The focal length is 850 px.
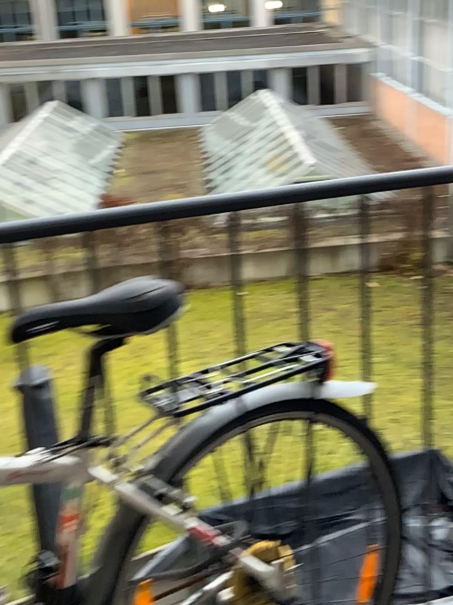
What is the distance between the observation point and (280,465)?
5.43 ft

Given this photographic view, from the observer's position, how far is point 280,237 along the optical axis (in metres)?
1.53

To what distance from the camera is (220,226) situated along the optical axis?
149 cm

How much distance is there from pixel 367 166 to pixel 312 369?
0.43m

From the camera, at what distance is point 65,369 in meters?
1.32

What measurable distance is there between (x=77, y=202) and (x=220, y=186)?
0.84ft

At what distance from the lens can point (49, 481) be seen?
52.1 inches

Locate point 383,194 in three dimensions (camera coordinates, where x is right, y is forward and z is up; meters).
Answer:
(0.29, 1.55, 0.20)

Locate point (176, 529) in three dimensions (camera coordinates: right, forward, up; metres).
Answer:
(-0.09, 1.50, -0.39)

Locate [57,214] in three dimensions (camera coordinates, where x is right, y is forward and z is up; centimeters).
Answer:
(-27, 137, 14)

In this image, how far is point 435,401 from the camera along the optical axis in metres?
1.71

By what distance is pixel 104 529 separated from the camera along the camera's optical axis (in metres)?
1.37

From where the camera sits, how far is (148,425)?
4.71 feet

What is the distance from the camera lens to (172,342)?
1485 millimetres
